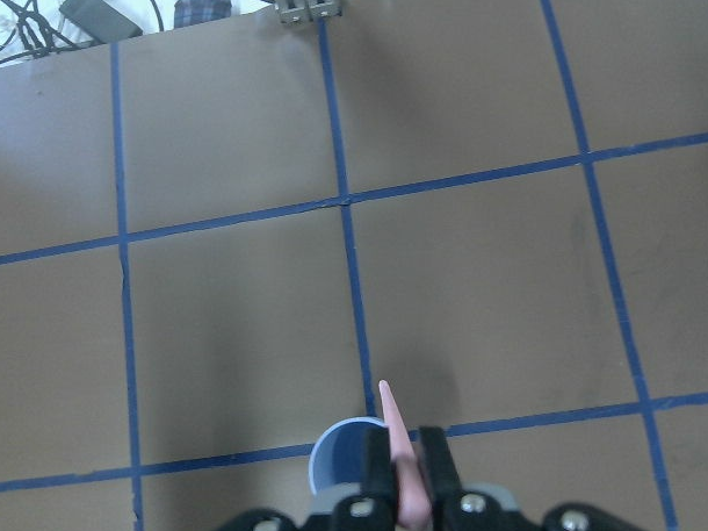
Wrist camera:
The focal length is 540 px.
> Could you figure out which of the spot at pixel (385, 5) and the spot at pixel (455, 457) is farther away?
The spot at pixel (385, 5).
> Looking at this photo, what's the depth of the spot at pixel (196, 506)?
521 millimetres.
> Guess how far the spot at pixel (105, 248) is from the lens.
585 millimetres.
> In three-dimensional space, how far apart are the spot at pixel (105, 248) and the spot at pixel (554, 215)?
469 millimetres.
